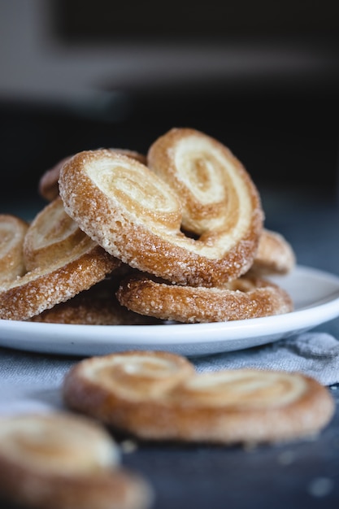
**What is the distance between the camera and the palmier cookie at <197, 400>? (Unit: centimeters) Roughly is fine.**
The camera is 32 centimeters from the palmier cookie at <197, 400>.

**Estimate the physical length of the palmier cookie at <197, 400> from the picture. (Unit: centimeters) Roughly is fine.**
I make the palmier cookie at <197, 400> about 8 centimeters.

